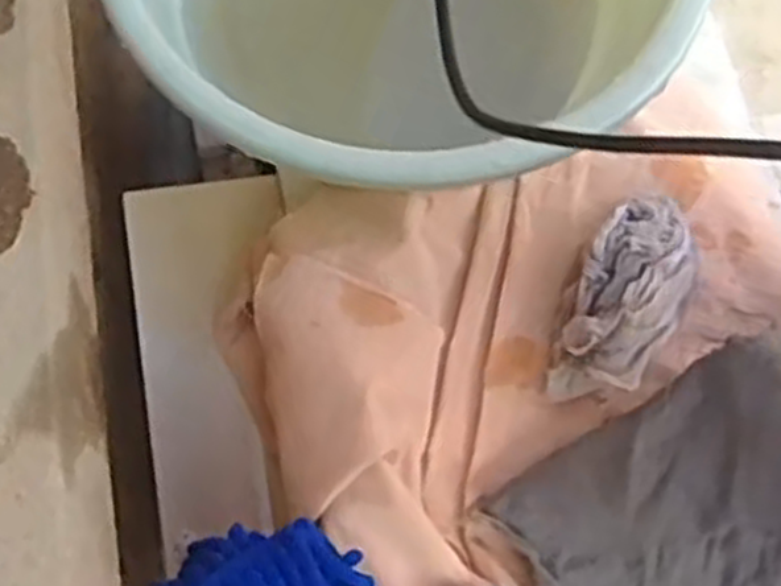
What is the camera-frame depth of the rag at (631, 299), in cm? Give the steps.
Opposite edges: (657, 195), (585, 395)
Actual size across the line of sight ~ 11.4 cm
Apparent size = sqrt((657 - 585)**2 + (395 - 195)**2) = 213 px
Focal length ~ 1060 px
Distance from the camera = focal length * actual size / apparent size = 1060 * 11.4 / 213 = 56.7 cm
